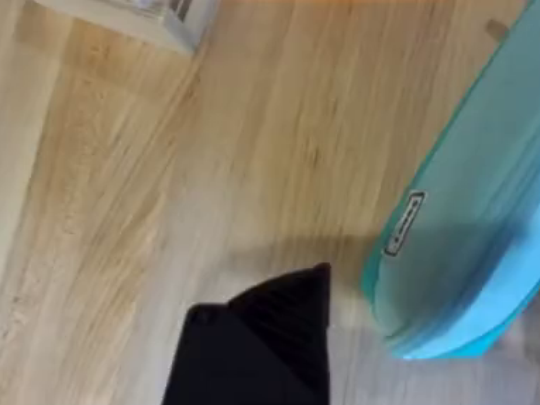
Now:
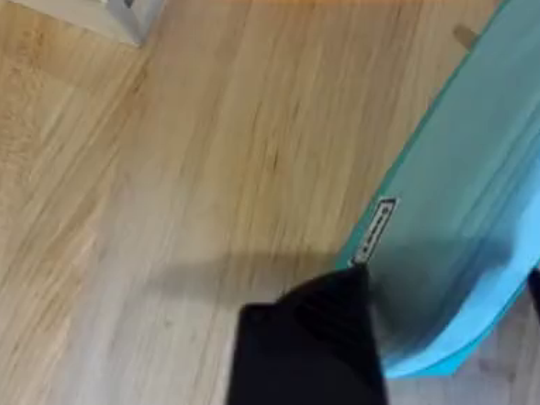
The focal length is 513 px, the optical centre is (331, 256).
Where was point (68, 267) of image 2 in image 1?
[134, 257]
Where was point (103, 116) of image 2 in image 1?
[162, 120]
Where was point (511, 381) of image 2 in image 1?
[539, 363]
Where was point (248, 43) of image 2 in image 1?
[290, 47]
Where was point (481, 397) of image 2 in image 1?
[512, 377]
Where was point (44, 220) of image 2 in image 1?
[112, 216]
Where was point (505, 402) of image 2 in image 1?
[533, 383]
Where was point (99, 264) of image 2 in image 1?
[160, 254]
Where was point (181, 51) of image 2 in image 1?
[229, 58]
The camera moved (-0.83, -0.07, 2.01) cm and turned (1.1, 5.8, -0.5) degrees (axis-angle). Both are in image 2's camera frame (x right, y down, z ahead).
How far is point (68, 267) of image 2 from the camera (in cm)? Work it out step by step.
Match in image 1: (134, 257)
Lens distortion: small
With the camera's turn undone = (134, 257) rotated by (-1.1, -5.8, 0.5) degrees = (72, 265)
Shift in x = 72 - 68 = 4 px, too small to triangulate
Depth by eye: about 27.5 cm
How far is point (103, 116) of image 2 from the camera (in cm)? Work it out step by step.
Match in image 1: (162, 120)
Lens distortion: small
With the camera's turn undone = (162, 120) rotated by (-1.1, -5.8, 0.5) degrees = (104, 124)
Shift in y = 124 - 116 = 8 px, too small to triangulate
Depth by eye: about 28.2 cm
